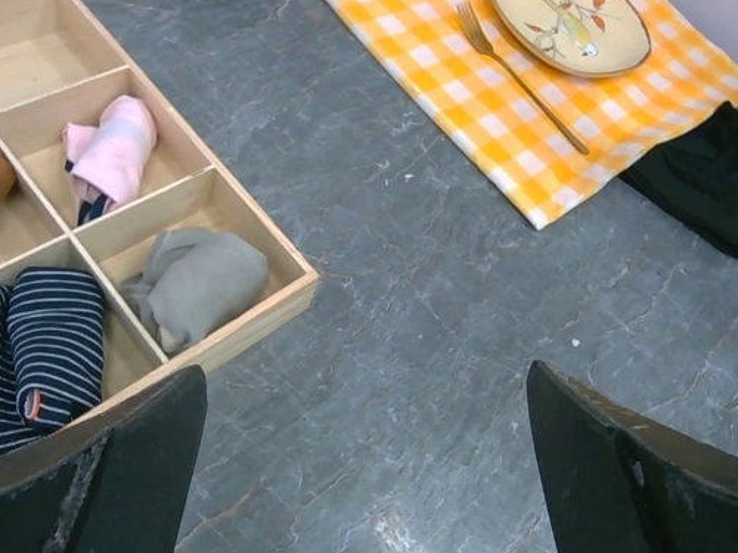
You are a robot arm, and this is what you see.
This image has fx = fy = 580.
(1) How far away along the pointing direction is the dark striped roll at (30, 338) from the gripper fingertips? [inches] Digits only.
Solution: 4.4
(2) Horizontal alignment with the dark striped roll at (30, 338) requires moving which way, left or right?
Solution: left
